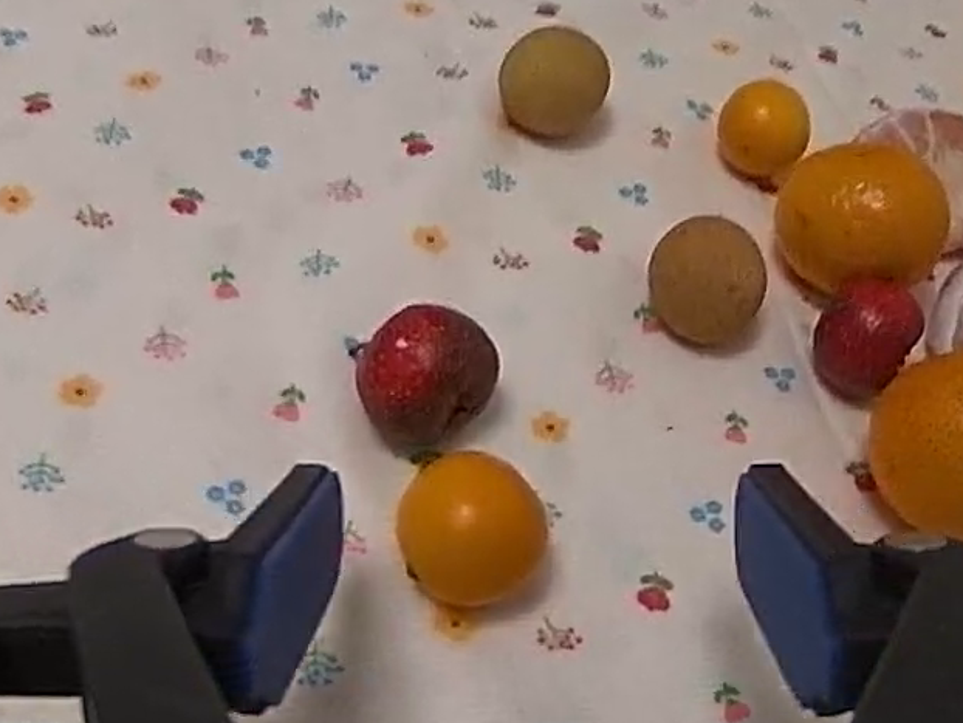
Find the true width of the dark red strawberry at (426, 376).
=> about 25 mm
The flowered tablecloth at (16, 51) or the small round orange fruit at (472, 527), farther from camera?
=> the flowered tablecloth
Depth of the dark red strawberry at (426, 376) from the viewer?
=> about 196 mm
